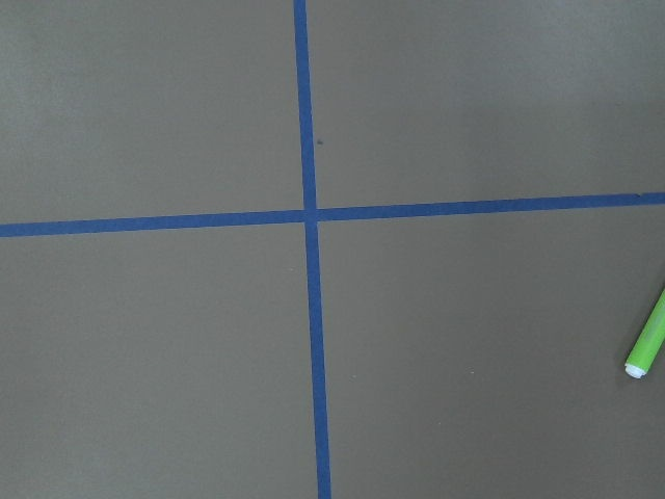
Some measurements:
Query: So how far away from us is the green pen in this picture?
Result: Seen from the camera, the green pen lies at a depth of 36.8 centimeters.
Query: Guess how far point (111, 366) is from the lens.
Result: The distance between the camera and point (111, 366) comes out to 37.2 centimeters.
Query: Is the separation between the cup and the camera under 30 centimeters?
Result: I don't see any cup in this image.
